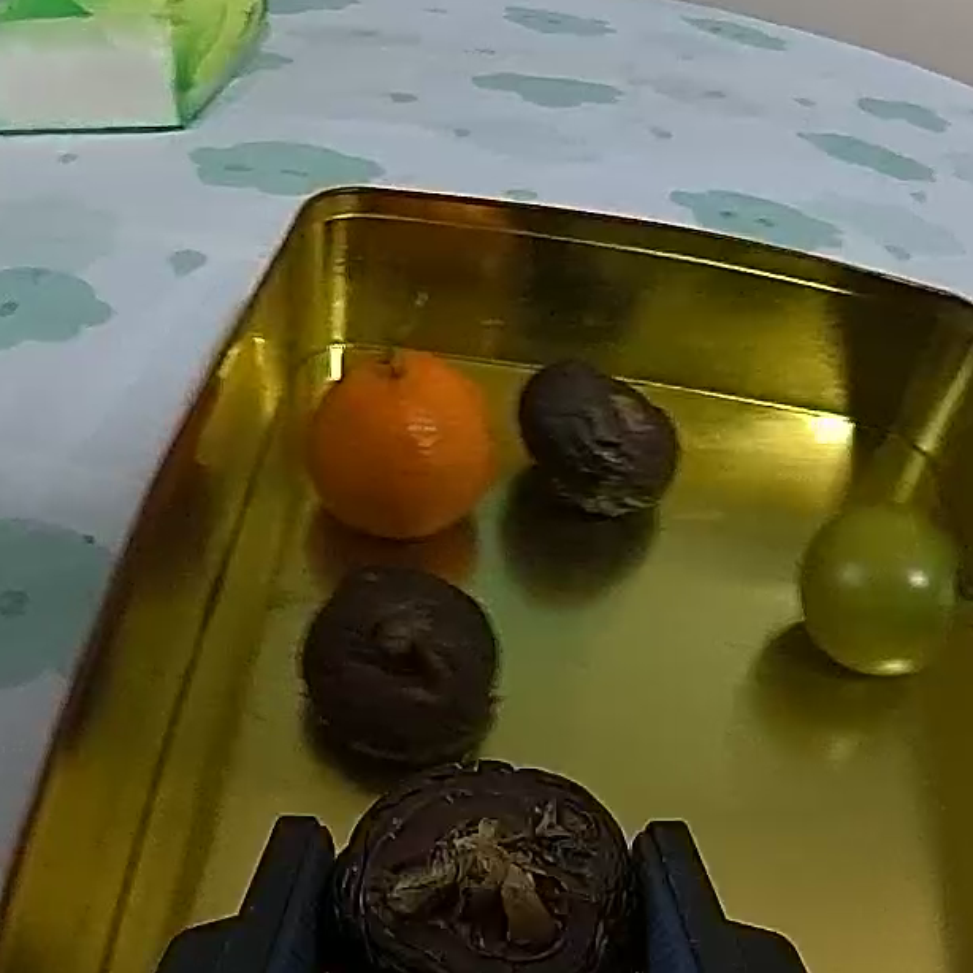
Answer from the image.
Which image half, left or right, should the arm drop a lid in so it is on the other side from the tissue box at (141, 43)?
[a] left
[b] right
b
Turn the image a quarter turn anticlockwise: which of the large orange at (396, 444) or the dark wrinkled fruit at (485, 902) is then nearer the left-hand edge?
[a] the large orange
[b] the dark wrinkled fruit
a
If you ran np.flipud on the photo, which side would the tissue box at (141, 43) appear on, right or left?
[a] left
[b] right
a
